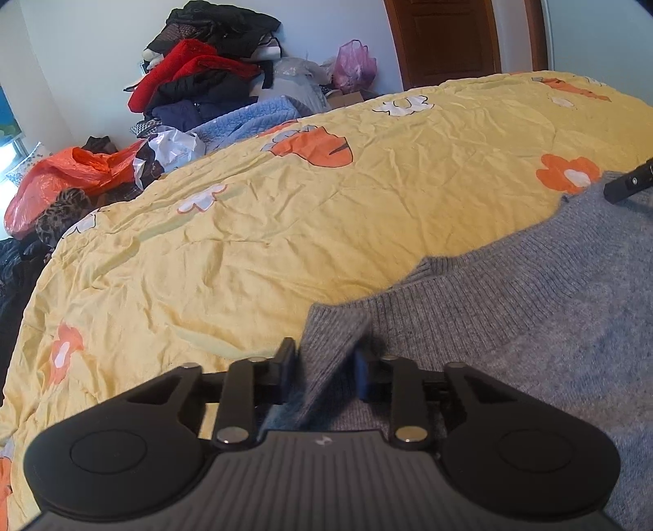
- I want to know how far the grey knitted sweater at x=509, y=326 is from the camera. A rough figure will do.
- ~136 mm
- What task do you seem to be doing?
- Handling or folding a sweater on a bed
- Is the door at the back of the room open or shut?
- Shut
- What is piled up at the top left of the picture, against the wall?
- It is a messy heap of clothes and bags.
